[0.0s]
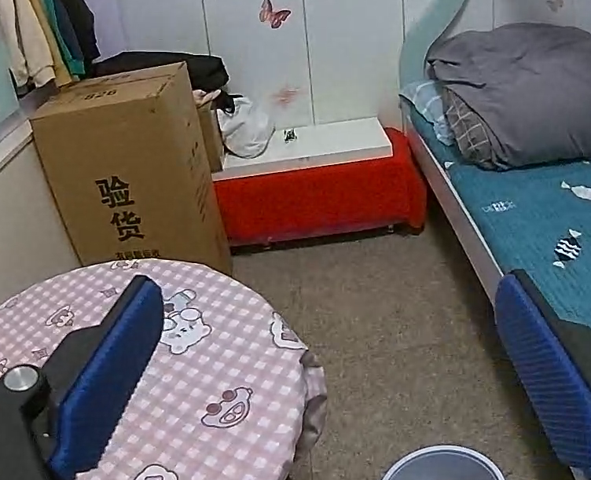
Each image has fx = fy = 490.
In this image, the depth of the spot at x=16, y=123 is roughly 1.34 m.
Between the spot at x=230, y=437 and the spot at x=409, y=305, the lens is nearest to the spot at x=230, y=437.
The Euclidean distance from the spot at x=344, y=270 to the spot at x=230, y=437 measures 1.33 m.
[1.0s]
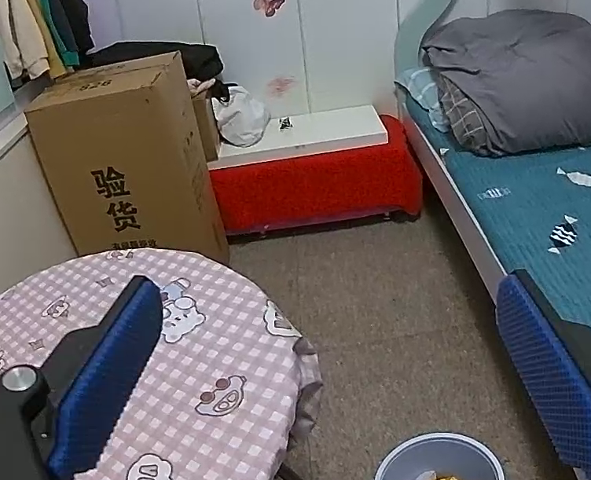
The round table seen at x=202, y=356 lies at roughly 0.59 m from the camera.
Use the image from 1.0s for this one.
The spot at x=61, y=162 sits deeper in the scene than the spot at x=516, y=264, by 0.29 m.
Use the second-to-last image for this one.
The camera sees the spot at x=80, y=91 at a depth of 1.34 m.
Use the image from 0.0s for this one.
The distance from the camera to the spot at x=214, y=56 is 1.83 m.
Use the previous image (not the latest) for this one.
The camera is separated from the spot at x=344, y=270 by 1.81 m.
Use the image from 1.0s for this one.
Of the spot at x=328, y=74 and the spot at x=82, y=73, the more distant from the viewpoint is the spot at x=328, y=74.
